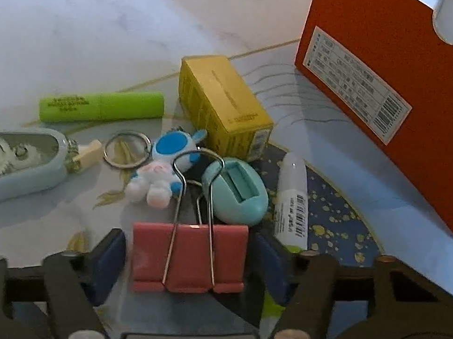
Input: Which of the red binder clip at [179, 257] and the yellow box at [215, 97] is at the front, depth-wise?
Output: the red binder clip
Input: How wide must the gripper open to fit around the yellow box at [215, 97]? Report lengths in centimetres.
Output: 4.1 centimeters
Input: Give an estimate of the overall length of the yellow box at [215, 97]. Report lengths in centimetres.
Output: 8.0 centimeters
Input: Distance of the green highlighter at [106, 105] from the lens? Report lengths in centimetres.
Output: 21.4 centimeters
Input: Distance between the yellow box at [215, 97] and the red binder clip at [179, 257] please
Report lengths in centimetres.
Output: 10.0 centimeters
